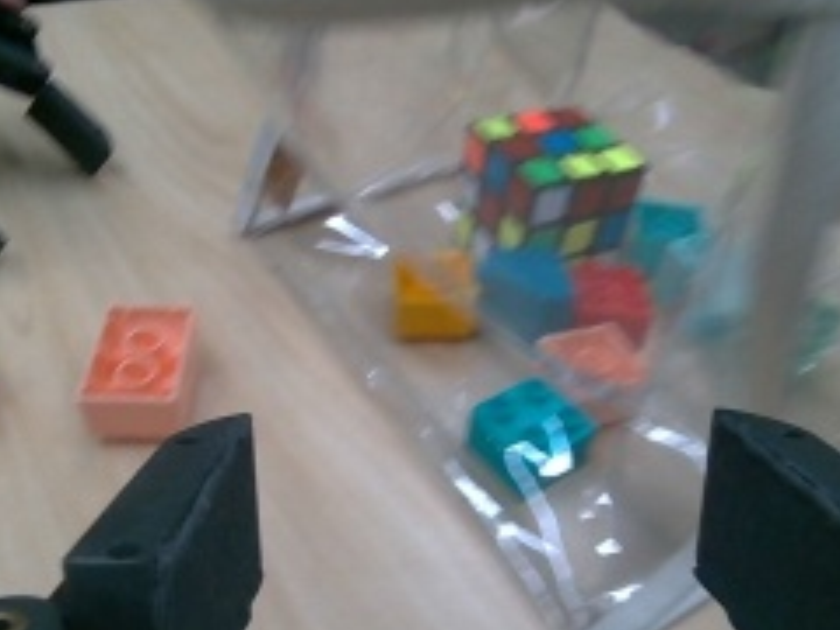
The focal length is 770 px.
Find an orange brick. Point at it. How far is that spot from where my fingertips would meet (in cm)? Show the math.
Where the fingertips would meet: at (479, 454), depth ≈ 11.2 cm
Orange brick: at (138, 376), depth ≈ 26.2 cm
Forward = object depth − fingertip depth = 26.2 − 11.2 = 15.0 cm
Right of the fingertips ≈ -10.5 cm
Down from the fingertips ≈ -1.8 cm
Distance = √(forward² + right² + down²) = √(15.0² + (-10.5)² + (-1.8)²) = 18.4 cm
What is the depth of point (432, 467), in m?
0.269
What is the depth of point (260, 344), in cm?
30.3
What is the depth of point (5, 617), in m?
0.064
